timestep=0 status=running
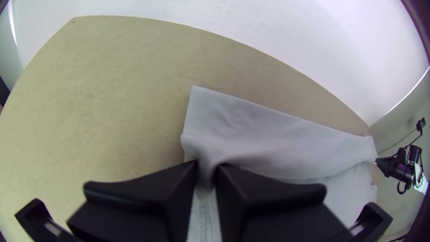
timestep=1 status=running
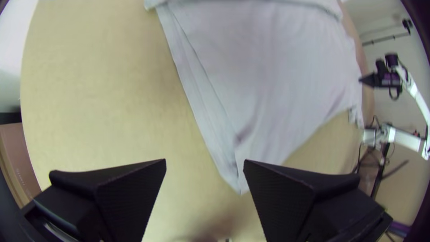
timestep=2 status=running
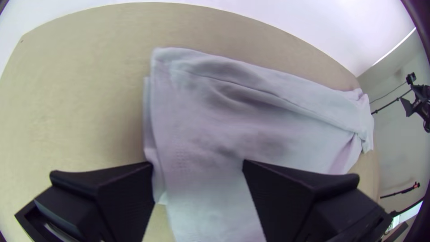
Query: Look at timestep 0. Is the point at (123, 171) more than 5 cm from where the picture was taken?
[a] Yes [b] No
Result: a
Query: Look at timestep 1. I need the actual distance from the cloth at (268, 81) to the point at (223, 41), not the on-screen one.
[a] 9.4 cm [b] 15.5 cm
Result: a
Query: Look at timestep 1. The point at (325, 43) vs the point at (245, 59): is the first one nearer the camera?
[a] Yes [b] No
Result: b
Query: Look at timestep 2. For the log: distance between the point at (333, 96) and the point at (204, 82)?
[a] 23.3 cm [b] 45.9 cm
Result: a
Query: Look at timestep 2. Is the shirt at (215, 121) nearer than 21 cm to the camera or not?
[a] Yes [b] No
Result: a
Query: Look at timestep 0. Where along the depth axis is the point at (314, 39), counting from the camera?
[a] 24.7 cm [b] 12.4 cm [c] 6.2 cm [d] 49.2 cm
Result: a
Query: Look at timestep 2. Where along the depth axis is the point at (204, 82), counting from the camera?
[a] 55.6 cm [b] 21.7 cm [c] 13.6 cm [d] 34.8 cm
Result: c
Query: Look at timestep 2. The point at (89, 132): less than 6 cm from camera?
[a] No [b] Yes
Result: a
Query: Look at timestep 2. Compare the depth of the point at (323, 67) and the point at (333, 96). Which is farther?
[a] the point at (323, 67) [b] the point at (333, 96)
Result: a
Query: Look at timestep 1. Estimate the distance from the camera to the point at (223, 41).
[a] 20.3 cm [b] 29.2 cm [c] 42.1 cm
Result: a
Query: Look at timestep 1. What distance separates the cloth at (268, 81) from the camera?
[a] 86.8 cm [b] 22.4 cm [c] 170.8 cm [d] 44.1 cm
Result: b
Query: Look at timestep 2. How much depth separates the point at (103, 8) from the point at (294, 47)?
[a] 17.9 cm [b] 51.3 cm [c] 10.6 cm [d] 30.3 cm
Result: c
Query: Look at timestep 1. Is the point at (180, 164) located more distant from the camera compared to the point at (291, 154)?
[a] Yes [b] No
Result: b
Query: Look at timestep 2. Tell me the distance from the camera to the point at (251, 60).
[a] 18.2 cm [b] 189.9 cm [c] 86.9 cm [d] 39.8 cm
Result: a
